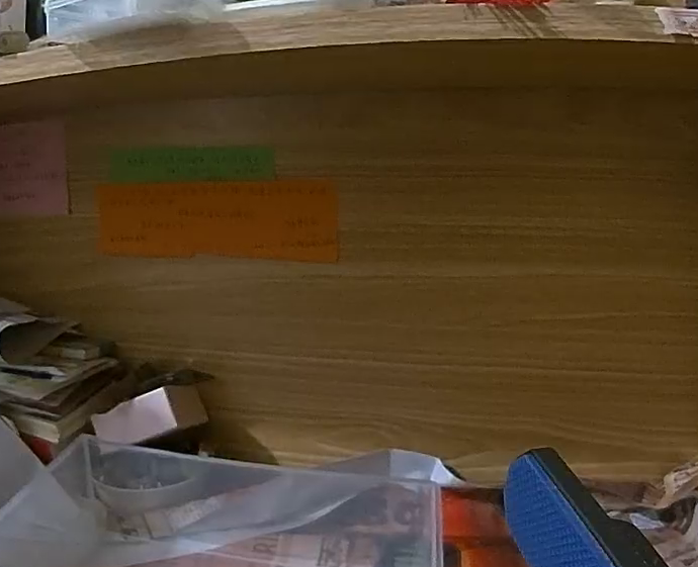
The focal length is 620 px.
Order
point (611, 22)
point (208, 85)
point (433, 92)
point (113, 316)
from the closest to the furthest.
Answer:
1. point (611, 22)
2. point (208, 85)
3. point (433, 92)
4. point (113, 316)

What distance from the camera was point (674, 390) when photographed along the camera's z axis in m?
0.455

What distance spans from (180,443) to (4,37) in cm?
34.2

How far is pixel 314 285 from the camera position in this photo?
0.485 meters

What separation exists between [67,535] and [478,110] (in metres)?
0.415

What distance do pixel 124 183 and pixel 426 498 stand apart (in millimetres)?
341

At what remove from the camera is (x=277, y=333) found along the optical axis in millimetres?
498

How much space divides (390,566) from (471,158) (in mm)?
296

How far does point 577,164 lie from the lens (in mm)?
433

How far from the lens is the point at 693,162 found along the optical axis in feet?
1.363

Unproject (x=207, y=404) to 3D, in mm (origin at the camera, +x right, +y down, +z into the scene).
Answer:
(-120, 105, 521)

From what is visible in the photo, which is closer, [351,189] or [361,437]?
[351,189]

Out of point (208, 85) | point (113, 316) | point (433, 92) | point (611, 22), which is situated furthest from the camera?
point (113, 316)

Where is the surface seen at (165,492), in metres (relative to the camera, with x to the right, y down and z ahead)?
(-0.130, 0.154, 0.424)

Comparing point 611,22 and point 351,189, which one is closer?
point 611,22

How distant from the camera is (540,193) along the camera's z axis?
44.3 cm

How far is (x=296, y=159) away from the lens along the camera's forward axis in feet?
1.526

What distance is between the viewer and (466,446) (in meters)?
0.494

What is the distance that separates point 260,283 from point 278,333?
43 mm

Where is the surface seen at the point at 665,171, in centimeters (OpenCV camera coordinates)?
(24.0, -8.2, 42.1)

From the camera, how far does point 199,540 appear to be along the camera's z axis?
42.0cm

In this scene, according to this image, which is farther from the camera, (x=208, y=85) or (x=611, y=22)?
(x=208, y=85)

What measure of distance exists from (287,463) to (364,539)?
11.3 centimetres
